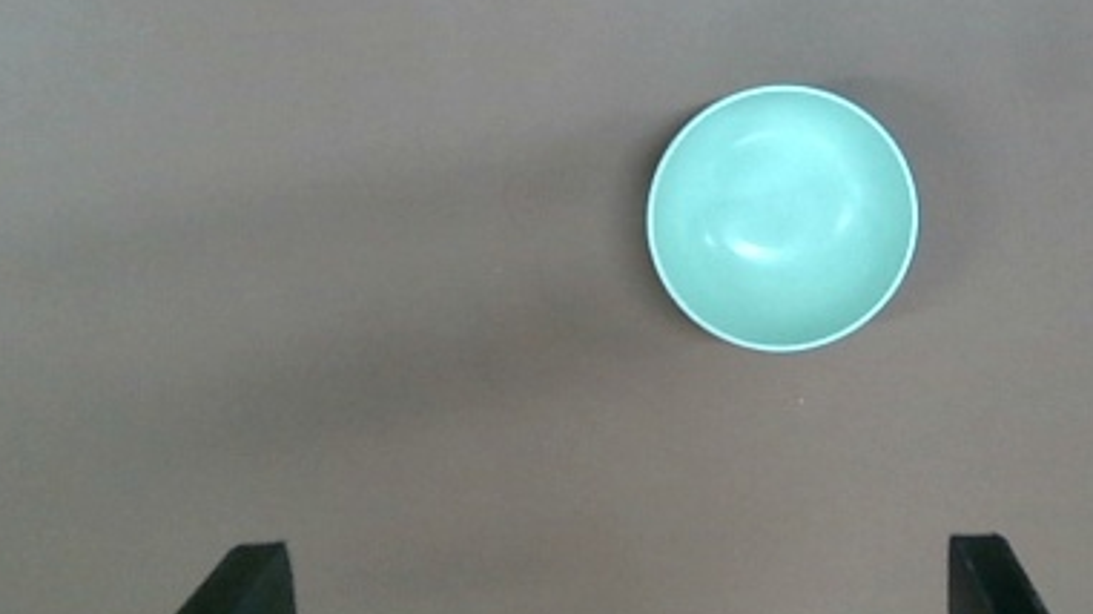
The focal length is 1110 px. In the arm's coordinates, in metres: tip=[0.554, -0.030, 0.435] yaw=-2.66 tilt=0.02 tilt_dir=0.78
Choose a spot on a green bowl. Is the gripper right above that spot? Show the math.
Green bowl: pixel (781, 222)
Spot straight below the gripper: (679, 173)
Offset right in the picture ≈ 0.053 m
Offset up in the picture ≈ -0.030 m
Picture right, in the arm's axes = (cos(yaw), sin(yaw)) = (cos(-2.66), sin(-2.66)) = (-0.886, -0.463)
Picture up, in the arm's axes = (-sin(yaw), cos(yaw)) = (0.463, -0.886)
Move = offset right × picture right + offset up × picture up = 0.053 × (-0.886, -0.463) + (-0.030) × (0.463, -0.886) = (-0.061, 0.002) m
New position = tip + move = (0.554, -0.030) + (-0.061, 0.002) = (0.493, -0.028) m
Length of the move = √((-0.061)² + 0.002²) = 0.061 m
Lined up (within 0.02 m)? 0.061 ≥ 0.02, so no
